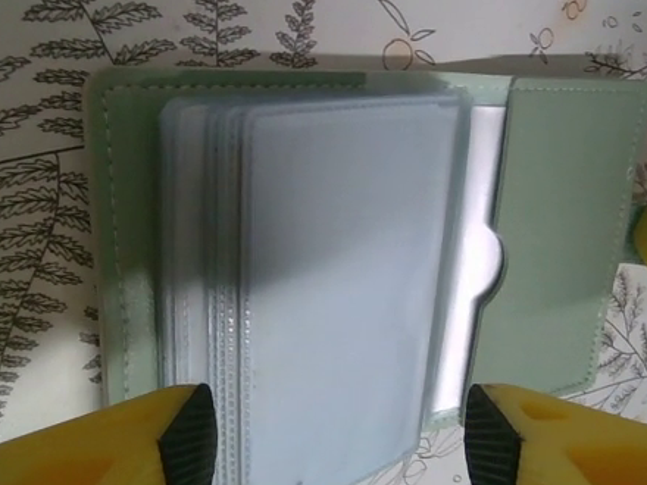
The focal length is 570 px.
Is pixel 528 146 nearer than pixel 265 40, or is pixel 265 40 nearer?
pixel 265 40

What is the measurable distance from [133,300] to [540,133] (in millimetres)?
110

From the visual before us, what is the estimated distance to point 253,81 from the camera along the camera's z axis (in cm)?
11.2

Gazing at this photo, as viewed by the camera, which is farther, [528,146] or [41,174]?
[528,146]

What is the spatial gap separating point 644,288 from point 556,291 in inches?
3.14

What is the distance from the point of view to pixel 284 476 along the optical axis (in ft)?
0.439

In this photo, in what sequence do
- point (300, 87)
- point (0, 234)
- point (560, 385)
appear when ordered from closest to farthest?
point (0, 234), point (300, 87), point (560, 385)

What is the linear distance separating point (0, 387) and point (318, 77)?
0.279 ft

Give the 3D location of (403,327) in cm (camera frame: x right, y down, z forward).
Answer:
(1.9, 2.0, 14.0)

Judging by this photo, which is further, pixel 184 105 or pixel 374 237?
pixel 374 237

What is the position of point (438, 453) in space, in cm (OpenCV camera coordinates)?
(3.7, 6.8, 18.9)

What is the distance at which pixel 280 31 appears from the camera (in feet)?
0.365

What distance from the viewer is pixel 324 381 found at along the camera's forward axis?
0.131 m

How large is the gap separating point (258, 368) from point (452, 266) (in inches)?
2.37

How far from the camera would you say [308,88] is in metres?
0.118

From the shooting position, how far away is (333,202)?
0.115 m

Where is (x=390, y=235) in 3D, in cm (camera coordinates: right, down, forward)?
(1.5, -0.2, 12.8)

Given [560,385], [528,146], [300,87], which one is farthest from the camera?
[560,385]

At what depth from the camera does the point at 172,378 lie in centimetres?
11.4

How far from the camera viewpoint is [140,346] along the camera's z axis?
116 mm

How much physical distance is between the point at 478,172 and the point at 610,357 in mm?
135

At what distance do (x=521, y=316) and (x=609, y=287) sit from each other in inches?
1.64

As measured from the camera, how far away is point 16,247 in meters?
0.099
